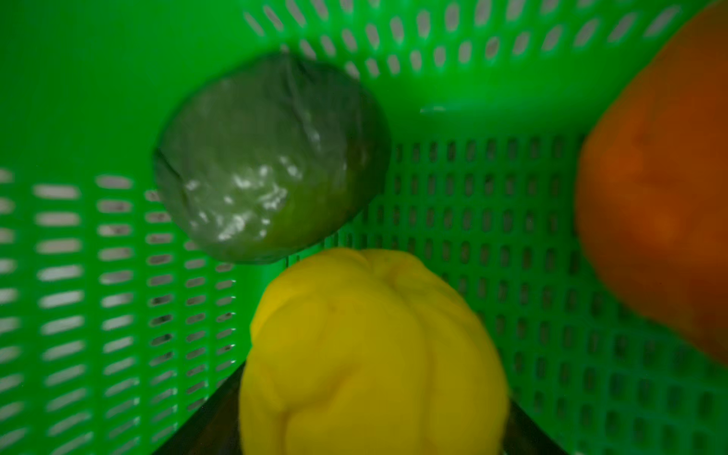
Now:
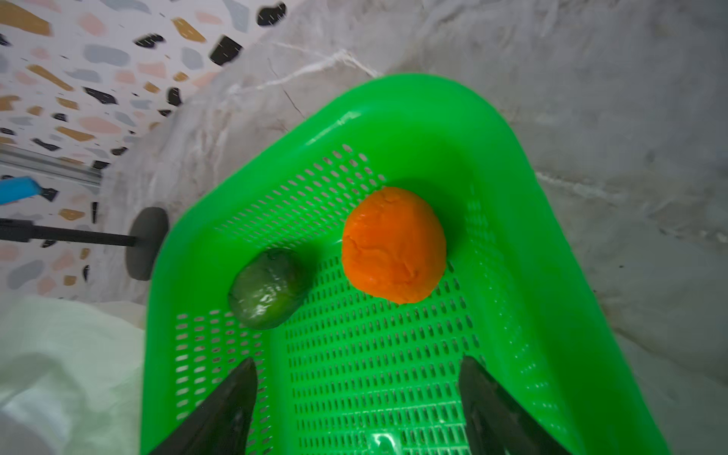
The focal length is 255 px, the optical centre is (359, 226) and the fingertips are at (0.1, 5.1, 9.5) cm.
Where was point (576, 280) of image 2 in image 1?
out of view
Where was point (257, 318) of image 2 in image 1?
[236, 242]
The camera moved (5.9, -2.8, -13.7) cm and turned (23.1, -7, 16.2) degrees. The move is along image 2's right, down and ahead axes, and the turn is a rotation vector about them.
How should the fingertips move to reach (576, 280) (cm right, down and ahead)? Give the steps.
Match in image 1: out of view, so can't triangulate
Depth ≈ 7.7 cm
Right of the camera = (x - centre x) · depth / focal length = (576 - 359) · 7.7 / 255 = 6.6 cm
Down from the camera = (y - centre y) · depth / focal length = (280 - 226) · 7.7 / 255 = 1.6 cm
From the fingertips = (right, down, depth) - fingertips = (6.6, 1.6, 7.7) - (0.1, 5.1, 9.5) = (6.5, -3.5, -1.8) cm
Between the fingers? no
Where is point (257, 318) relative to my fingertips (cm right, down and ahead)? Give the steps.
Match in image 1: (236, 242)
Lens distortion: small, but non-square pixels can throw off triangulation
Depth ≈ 20.3 cm
Right of the camera ≈ -8.1 cm
Down from the camera ≈ 6.9 cm
From the fingertips = (right, down, depth) - fingertips = (-8.1, 6.9, 20.3) - (0.1, 5.1, 9.5) = (-8.2, 1.8, 10.8) cm
Between the fingers? no
